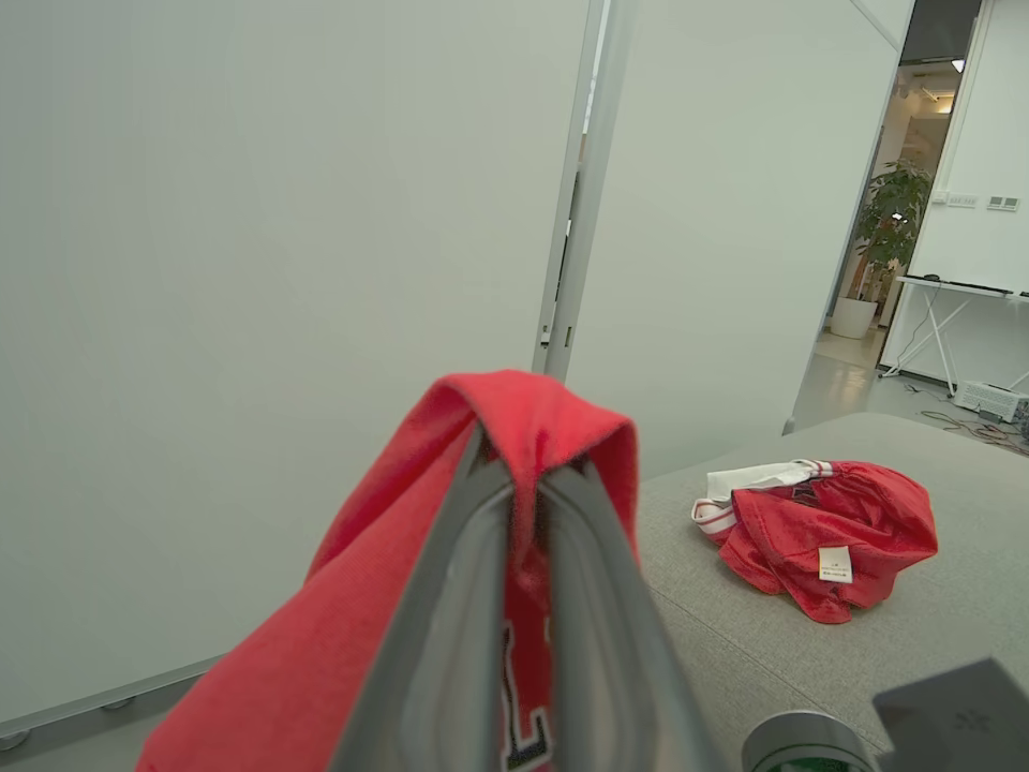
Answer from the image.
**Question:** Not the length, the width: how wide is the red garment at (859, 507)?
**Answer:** 17.3 cm

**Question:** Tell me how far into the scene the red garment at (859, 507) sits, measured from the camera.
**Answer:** 47.8 cm

